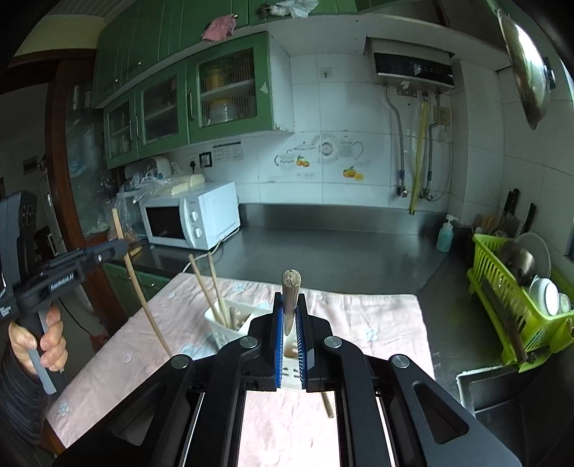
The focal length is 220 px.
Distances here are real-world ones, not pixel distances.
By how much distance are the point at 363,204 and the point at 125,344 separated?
1.089 meters

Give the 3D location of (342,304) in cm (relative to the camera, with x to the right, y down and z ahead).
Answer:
(14.7, 15.6, 55.5)

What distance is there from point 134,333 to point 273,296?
0.413 metres

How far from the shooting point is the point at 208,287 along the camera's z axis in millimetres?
659

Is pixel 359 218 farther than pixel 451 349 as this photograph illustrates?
Yes

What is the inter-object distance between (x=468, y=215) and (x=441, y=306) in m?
0.510

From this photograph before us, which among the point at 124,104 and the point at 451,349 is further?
the point at 124,104

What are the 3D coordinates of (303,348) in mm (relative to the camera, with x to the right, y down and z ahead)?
(7, 41, 80)

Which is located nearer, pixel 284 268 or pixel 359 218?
pixel 284 268

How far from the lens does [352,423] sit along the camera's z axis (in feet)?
0.137

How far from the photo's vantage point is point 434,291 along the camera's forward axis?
1.874ft

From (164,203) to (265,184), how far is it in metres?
0.512

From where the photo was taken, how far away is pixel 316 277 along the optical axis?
70.5cm

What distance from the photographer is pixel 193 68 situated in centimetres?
61.9

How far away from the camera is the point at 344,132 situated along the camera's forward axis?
89.1 cm

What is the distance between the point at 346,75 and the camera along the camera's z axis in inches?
29.90

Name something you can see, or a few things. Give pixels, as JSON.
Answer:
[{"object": "white utensil holder", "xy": [233, 325]}]

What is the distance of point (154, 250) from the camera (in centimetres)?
97.0
